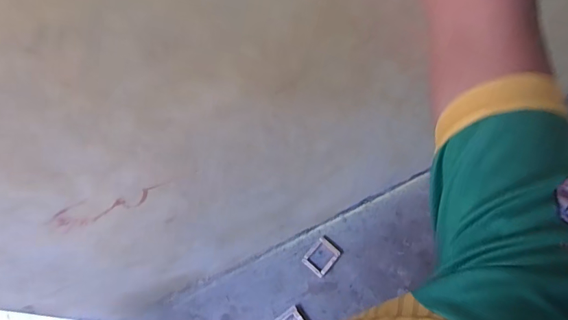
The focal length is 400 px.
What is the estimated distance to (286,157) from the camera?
90.5 cm

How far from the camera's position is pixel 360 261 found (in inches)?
62.96

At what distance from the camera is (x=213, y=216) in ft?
3.285

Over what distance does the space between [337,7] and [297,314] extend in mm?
1242

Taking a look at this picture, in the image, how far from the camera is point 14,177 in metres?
0.547

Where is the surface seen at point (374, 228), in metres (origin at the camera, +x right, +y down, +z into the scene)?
(0.371, 0.282, 1.630)

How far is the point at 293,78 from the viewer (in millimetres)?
659

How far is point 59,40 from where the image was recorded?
0.407 m

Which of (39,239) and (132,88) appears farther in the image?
(39,239)

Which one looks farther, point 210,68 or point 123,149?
point 123,149

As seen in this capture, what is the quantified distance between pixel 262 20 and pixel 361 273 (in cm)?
128.7

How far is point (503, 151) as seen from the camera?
251 mm

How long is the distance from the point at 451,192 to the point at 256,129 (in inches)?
19.43

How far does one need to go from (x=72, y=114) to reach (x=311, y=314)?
1.277m

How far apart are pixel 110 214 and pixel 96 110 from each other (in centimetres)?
29.3

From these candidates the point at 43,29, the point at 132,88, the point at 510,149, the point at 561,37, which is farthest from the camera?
the point at 561,37

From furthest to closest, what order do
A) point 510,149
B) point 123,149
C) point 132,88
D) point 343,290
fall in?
point 343,290
point 123,149
point 132,88
point 510,149

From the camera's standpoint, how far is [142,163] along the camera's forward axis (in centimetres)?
66.7

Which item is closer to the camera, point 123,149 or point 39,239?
point 123,149

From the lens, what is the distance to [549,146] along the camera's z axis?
24.7 centimetres

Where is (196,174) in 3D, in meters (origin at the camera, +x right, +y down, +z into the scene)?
(-0.172, 0.028, 0.777)

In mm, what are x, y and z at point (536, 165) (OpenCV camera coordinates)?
(152, 3, 239)

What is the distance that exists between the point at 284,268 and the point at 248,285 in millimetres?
155
